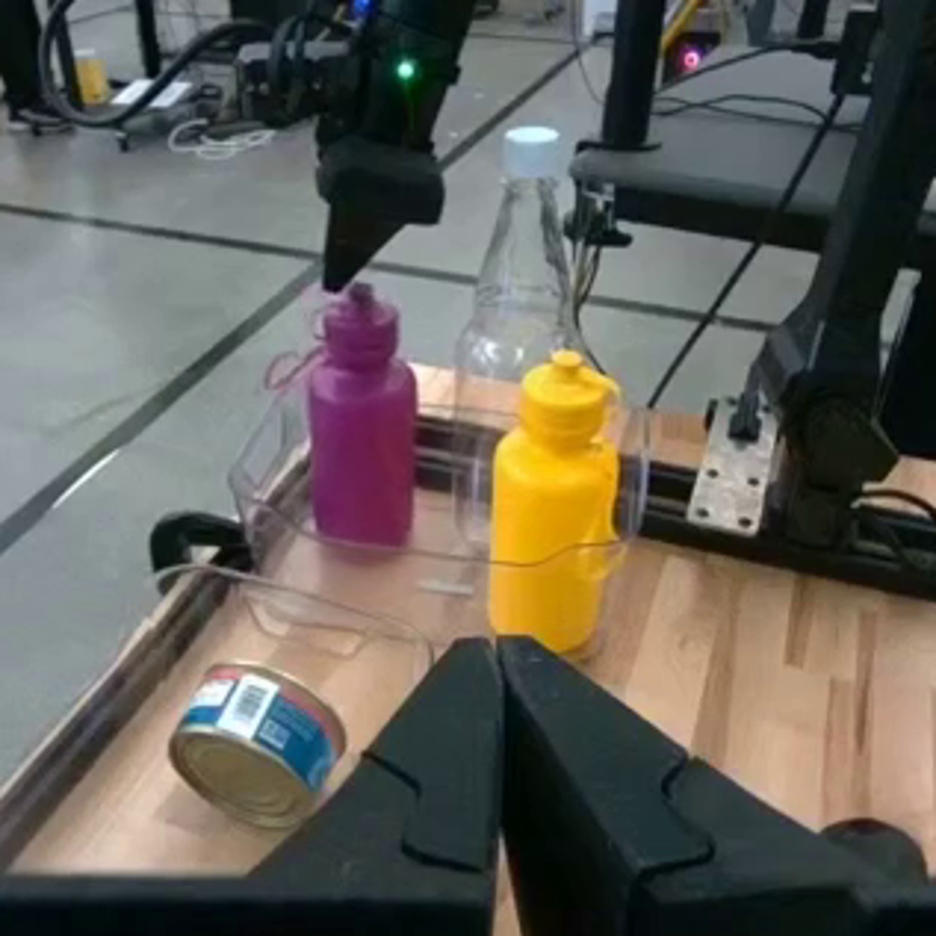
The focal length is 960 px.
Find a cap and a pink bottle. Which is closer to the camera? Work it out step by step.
Cap: pixel (568, 394), depth: about 51.6 cm
Pink bottle: pixel (358, 376), depth: about 61.1 cm
Depths: 51.6 < 61.1
Closer to the camera: cap
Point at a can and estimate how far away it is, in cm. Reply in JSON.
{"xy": [261, 733], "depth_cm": 46.1}
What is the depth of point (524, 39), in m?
5.795
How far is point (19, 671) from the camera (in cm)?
177.6
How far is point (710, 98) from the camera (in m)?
1.103
